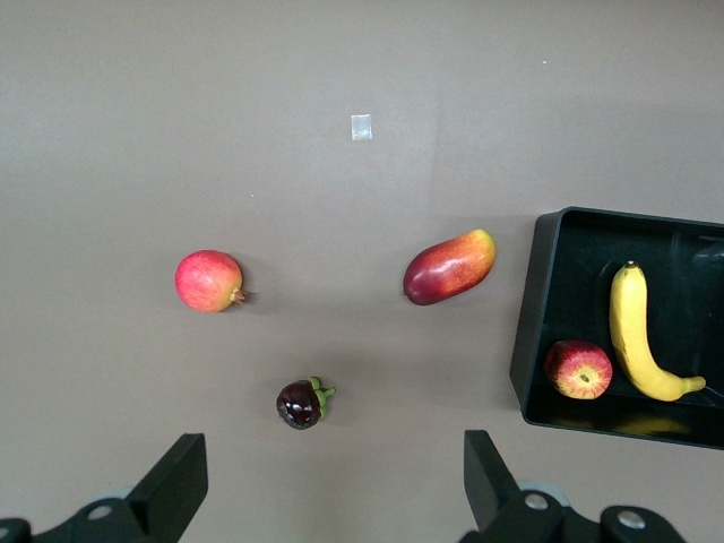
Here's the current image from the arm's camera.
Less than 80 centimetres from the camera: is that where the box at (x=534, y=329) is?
yes
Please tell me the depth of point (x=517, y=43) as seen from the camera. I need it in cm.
50.8 centimetres
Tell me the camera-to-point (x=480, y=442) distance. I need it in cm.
13.7 centimetres
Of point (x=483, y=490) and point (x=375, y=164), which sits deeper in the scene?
point (x=375, y=164)
